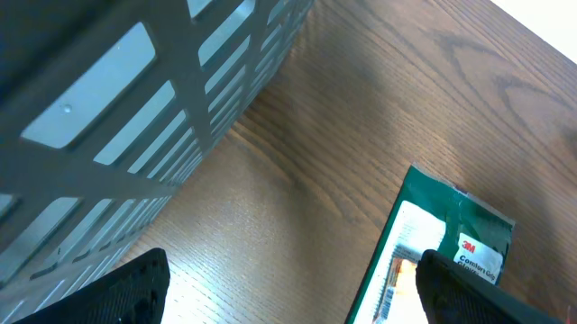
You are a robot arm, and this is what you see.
Input: Along the approach vector, what's the offset from the TCP to the green pack? No need to be exact.
Output: about 7in
Input: How big is the sideways gap from the hand to the green pack, and which way? No need to be exact.
Output: right by 6in
